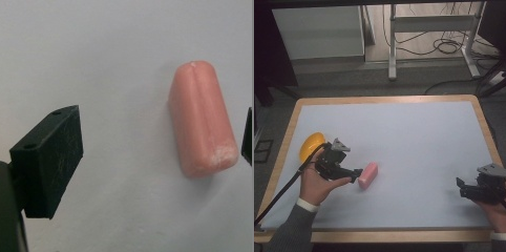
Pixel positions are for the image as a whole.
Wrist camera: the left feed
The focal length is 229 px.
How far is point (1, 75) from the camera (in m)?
0.21
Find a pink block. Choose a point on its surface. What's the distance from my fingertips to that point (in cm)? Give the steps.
Where the fingertips would meet: pixel (158, 116), depth: about 10.8 cm
Pink block: pixel (199, 126), depth: about 14.6 cm
Ahead = object depth - fingertip depth = 14.6 - 10.8 = 3.8 cm
Right of the fingertips: about 2.8 cm
Down from the fingertips: about 0.5 cm
Total distance = sqrt(ahead^2 + right^2 + down^2) = sqrt(3.8^2 + 2.8^2 + 0.5^2) = 4.7 cm
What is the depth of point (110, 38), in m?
0.23
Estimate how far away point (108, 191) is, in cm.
18.2
